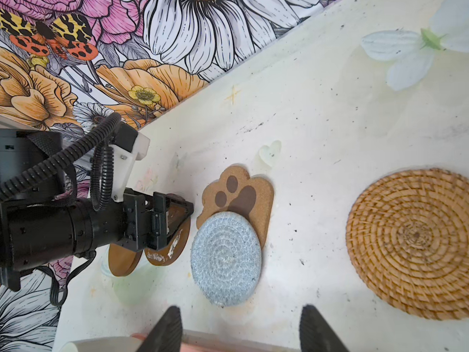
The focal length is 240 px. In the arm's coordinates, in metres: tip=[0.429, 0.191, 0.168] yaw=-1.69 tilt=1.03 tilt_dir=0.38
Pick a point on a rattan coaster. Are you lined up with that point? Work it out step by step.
Rattan coaster: pixel (434, 246)
Going straight down, the gripper lands at: (349, 300)
Offset right in the image ≈ 0.069 m
Offset up in the image ≈ 0.037 m
Image right, in the arm's axes = (cos(yaw), sin(yaw)) = (cos(-1.69), sin(-1.69)) = (-0.119, -0.993)
Image up, in the arm's axes = (-sin(yaw), cos(yaw)) = (0.993, -0.119)
Move = offset right × image right + offset up × image up = 0.069 × (-0.119, -0.993) + 0.037 × (0.993, -0.119) = (0.029, -0.073) m
New position = tip + move = (0.429, 0.191) + (0.029, -0.073) = (0.458, 0.118) m
Length of the move = √(0.029² + (-0.073)²) = 0.079 m
Lined up (within 0.02 m)? 0.079 ≥ 0.02, so no
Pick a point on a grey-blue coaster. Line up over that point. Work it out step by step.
Grey-blue coaster: pixel (226, 247)
Going straight down, the gripper lands at: (349, 300)
Offset right in the image ≈ -0.130 m
Offset up in the image ≈ 0.053 m
Image right, in the arm's axes = (cos(yaw), sin(yaw)) = (cos(-1.69), sin(-1.69)) = (-0.119, -0.993)
Image up, in the arm's axes = (-sin(yaw), cos(yaw)) = (0.993, -0.119)
Move = offset right × image right + offset up × image up = -0.130 × (-0.119, -0.993) + 0.053 × (0.993, -0.119) = (0.068, 0.123) m
New position = tip + move = (0.429, 0.191) + (0.068, 0.123) = (0.497, 0.314) m
Length of the move = √(0.068² + 0.123²) = 0.141 m
Lined up already (within 0.02 m)? 0.141 ≥ 0.02, so no
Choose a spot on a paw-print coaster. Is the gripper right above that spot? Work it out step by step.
Paw-print coaster: pixel (241, 194)
Going straight down, the gripper lands at: (349, 300)
Offset right in the image ≈ -0.115 m
Offset up in the image ≈ 0.116 m
Image right, in the arm's axes = (cos(yaw), sin(yaw)) = (cos(-1.69), sin(-1.69)) = (-0.119, -0.993)
Image up, in the arm's axes = (-sin(yaw), cos(yaw)) = (0.993, -0.119)
Move = offset right × image right + offset up × image up = -0.115 × (-0.119, -0.993) + 0.116 × (0.993, -0.119) = (0.129, 0.100) m
New position = tip + move = (0.429, 0.191) + (0.129, 0.100) = (0.558, 0.291) m
Length of the move = √(0.129² + 0.100²) = 0.163 m
Lined up (within 0.02 m)? 0.163 ≥ 0.02, so no
